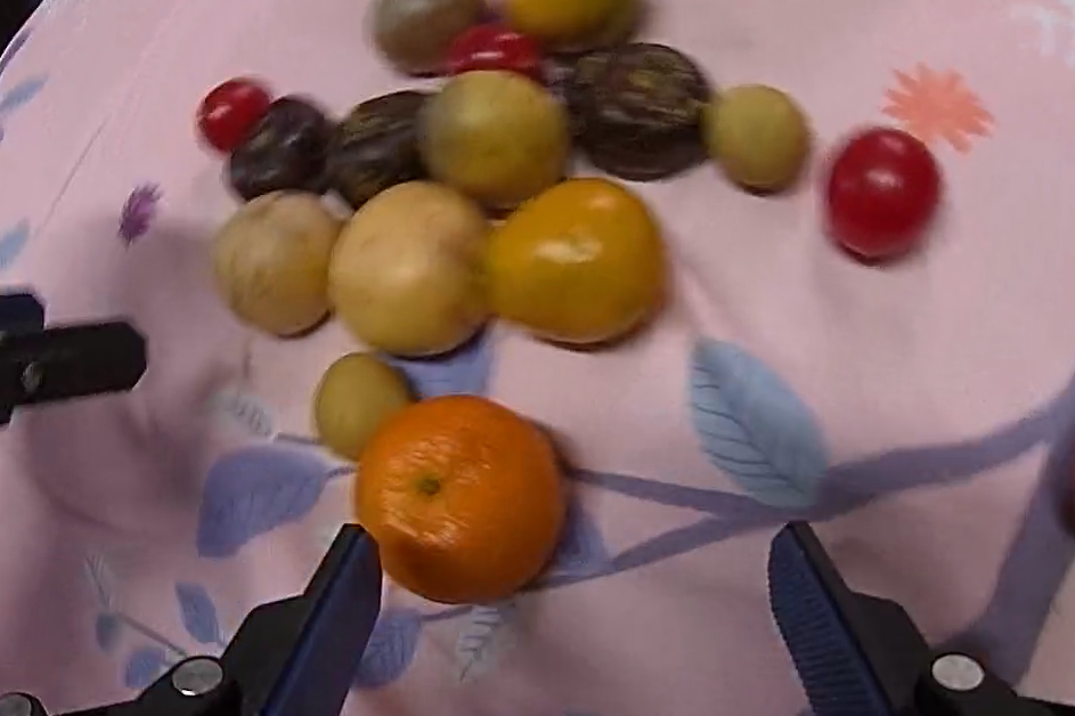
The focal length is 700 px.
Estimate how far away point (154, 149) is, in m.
0.251
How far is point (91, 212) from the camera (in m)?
0.247
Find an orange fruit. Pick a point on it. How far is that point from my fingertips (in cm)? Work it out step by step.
Where the fingertips would meet: at (585, 550), depth ≈ 12.9 cm
Orange fruit: at (458, 483), depth ≈ 13.4 cm
Forward = object depth − fingertip depth = 13.4 − 12.9 = 0.5 cm
Right of the fingertips ≈ -2.5 cm
Down from the fingertips ≈ -1.2 cm
Total distance = √(forward² + right² + down²) = √(0.5² + (-2.5)² + (-1.2)²) = 2.8 cm
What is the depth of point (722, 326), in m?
0.167
